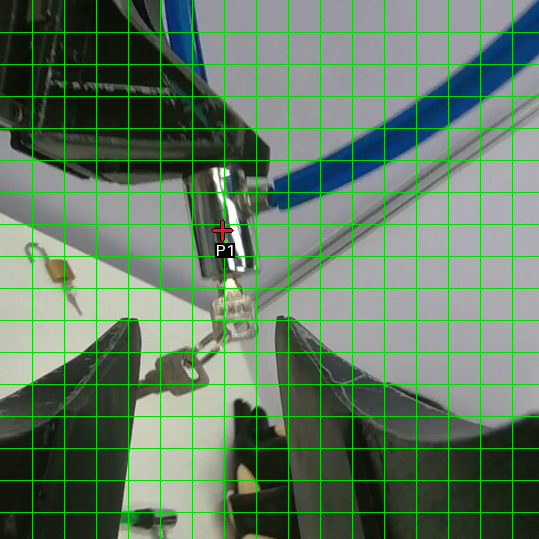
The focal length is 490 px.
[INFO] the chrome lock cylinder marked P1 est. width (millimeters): 22
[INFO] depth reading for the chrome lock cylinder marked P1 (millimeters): 177
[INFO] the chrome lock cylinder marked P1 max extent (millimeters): 41
